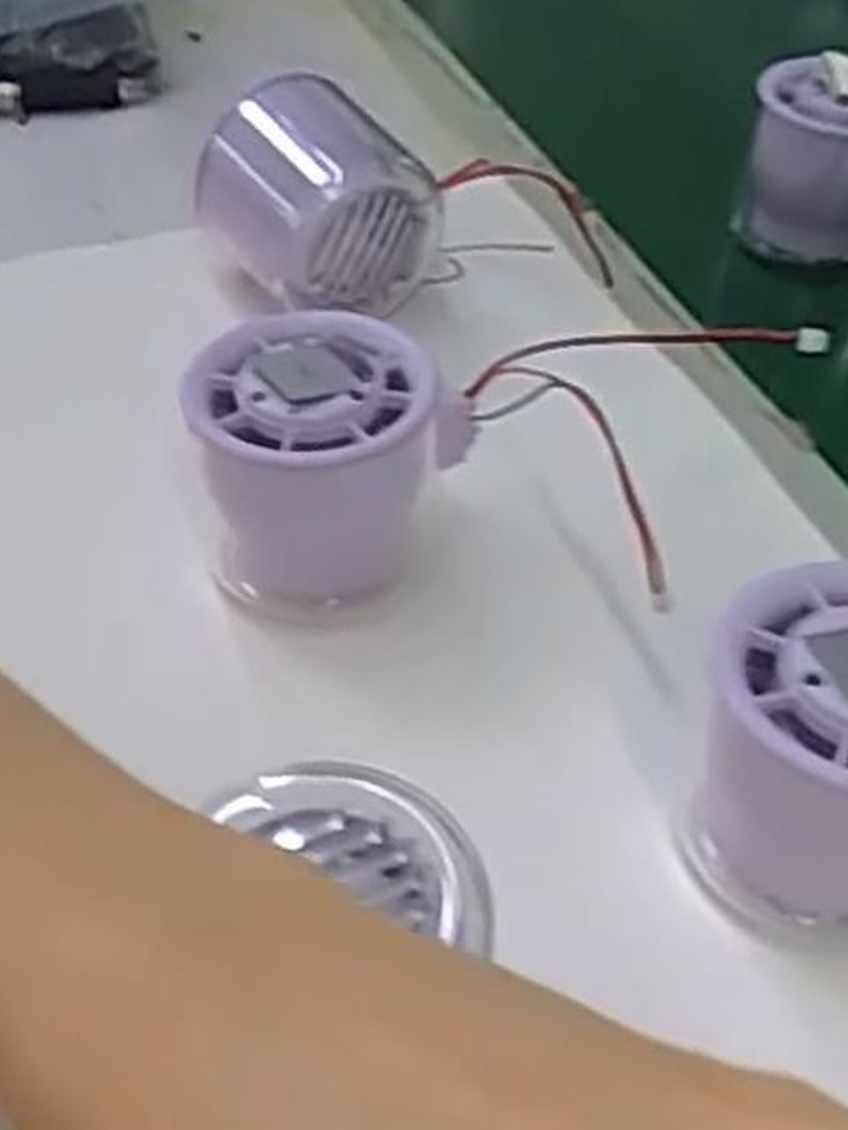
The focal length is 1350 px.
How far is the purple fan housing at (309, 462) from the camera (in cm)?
32.7
